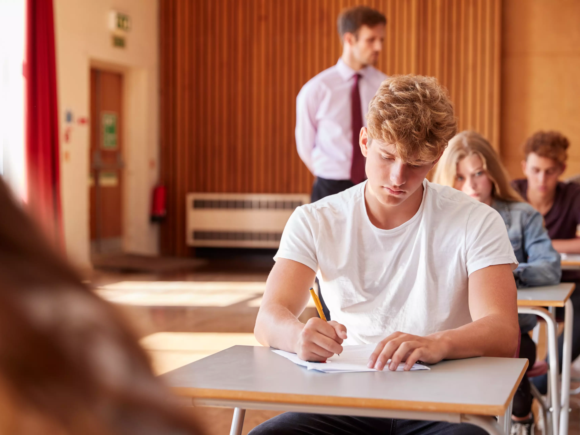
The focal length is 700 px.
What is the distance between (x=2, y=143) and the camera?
5.19 meters

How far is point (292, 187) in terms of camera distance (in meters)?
8.62

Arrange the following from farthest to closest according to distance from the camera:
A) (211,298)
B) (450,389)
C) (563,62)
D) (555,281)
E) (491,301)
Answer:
1. (563,62)
2. (211,298)
3. (555,281)
4. (491,301)
5. (450,389)

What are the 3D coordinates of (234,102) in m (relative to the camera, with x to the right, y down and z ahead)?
(-0.70, -1.44, 8.74)

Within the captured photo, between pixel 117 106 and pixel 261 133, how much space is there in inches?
69.8

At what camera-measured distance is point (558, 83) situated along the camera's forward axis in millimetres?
7964

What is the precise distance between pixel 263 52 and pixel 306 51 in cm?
55

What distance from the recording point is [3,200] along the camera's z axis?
0.74 feet

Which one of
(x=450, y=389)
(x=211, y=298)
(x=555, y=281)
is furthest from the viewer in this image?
(x=211, y=298)

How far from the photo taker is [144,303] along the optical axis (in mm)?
5489

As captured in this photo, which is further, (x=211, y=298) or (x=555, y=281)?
(x=211, y=298)

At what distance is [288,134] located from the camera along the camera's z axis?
8563 mm

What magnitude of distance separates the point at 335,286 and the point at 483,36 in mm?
7069

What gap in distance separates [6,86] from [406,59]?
4515 mm

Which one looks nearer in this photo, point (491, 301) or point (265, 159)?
point (491, 301)

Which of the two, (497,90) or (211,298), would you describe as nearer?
(211,298)

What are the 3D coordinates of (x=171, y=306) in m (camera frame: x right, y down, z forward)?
(-0.94, 0.71, 5.55)

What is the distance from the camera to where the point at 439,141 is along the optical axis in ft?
5.45

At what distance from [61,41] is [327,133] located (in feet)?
12.2

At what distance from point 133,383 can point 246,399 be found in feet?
3.24

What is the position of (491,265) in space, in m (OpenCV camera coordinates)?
(0.48, 0.11, 1.64)

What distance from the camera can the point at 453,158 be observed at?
282cm

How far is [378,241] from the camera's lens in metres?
1.73
